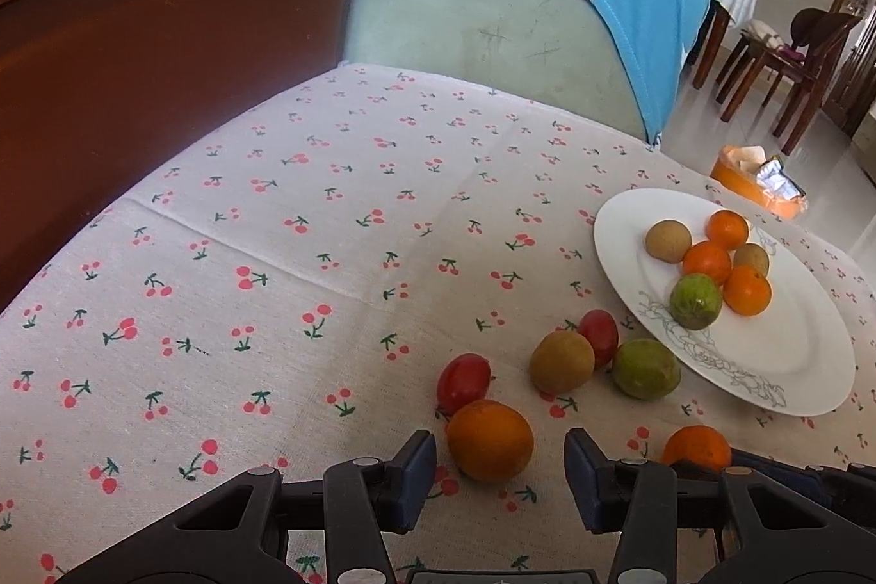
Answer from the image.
The cherry-print cloth located at (273, 300) remains still. In the picture, must the orange located at (490, 438) travel down or up to get to it?
up
To reach the cherry-print cloth located at (273, 300), does the white plate located at (789, 358) need to go left or right, judging by the image?
left
Which horizontal direction does the cherry-print cloth located at (273, 300) take toward the orange located at (490, 438) in this image, right or left?
right
Would you say the white plate located at (789, 358) is farther from the viewer than the orange located at (490, 438), or closer to the viewer?
farther
Would moving the green fruit located at (647, 373) left or right bring it to the horizontal centre of the image?
left
Is the orange located at (490, 438) over 2 inches wide? Answer yes or no.
no
